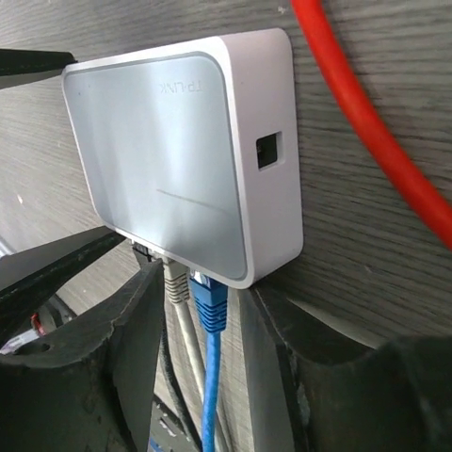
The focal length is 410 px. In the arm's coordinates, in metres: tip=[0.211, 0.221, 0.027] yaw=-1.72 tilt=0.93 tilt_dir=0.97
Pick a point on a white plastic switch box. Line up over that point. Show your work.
White plastic switch box: pixel (182, 107)
Where the gripper would land: (197, 273)
Error right in the picture ≈ 0.006 m, ignoring height (the point only appears left of the landing spot because of the viewpoint)
Error up in the picture ≈ 0.063 m
Picture right, in the arm's axes = (cos(yaw), sin(yaw)) = (cos(-1.72), sin(-1.72)) = (-0.149, -0.989)
Picture up, in the arm's axes = (-sin(yaw), cos(yaw)) = (0.989, -0.149)
Move = error right · picture right + error up · picture up = 0.006 · (-0.149, -0.989) + 0.063 · (0.989, -0.149) = (0.061, -0.015) m
Target = tip + move = (0.211, 0.221) + (0.061, -0.015) = (0.272, 0.206) m
Length of the move = √(0.061² + (-0.015)²) = 0.063 m
Lined up before the move (within 0.02 m)? 0.063 ≥ 0.02, so no
